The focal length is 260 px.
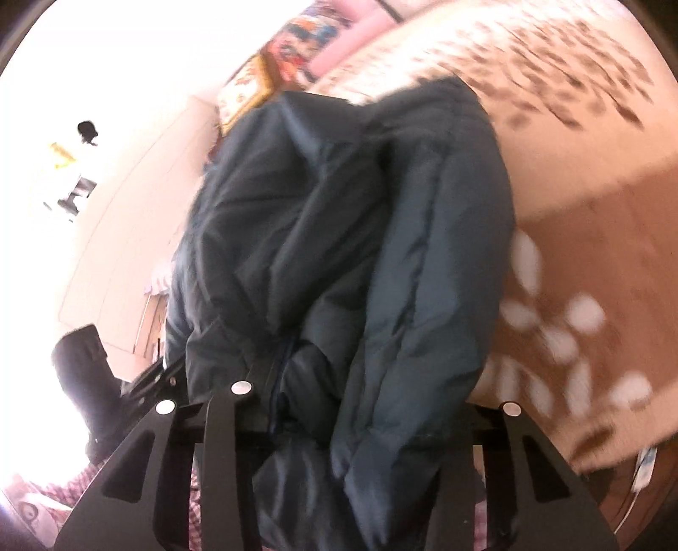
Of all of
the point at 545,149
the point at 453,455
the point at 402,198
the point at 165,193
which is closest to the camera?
the point at 453,455

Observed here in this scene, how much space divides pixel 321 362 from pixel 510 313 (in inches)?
4.20

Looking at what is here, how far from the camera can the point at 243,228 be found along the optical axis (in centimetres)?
11.1

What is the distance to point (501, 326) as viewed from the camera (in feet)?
0.407

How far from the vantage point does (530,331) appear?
11.1cm

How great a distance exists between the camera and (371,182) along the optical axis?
4.16 inches

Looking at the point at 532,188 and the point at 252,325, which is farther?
the point at 532,188

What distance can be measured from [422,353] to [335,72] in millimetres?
855

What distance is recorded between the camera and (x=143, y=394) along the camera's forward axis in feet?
0.476

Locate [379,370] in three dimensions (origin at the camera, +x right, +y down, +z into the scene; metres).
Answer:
(0.013, 0.030, 0.081)

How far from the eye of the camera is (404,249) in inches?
3.58

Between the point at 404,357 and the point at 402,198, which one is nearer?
the point at 404,357

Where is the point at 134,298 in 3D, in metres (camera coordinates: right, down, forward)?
(-0.854, 0.080, 0.854)

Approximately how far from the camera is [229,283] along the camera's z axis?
0.341 ft

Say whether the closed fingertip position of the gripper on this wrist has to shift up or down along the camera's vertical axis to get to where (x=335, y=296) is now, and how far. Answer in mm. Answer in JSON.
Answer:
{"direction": "up", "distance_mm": 30}

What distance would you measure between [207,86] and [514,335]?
6.371ft

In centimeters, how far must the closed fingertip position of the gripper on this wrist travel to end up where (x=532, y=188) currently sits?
16.1

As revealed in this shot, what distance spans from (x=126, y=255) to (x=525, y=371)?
1.273 metres

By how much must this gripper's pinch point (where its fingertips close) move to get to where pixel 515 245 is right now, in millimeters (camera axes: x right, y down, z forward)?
(107, -57, 3)

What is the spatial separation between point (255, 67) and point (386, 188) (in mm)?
1322

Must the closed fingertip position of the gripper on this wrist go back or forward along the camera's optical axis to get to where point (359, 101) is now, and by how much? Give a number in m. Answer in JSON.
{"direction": "forward", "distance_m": 0.252}

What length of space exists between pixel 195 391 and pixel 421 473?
0.096m

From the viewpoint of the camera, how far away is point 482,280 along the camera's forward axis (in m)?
0.076

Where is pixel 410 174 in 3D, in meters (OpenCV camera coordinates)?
(0.030, -0.044, 0.100)

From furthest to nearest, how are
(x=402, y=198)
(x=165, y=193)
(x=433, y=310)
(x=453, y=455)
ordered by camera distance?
(x=165, y=193) > (x=402, y=198) > (x=433, y=310) > (x=453, y=455)

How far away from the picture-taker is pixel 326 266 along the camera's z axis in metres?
0.098

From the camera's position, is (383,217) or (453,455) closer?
(453,455)
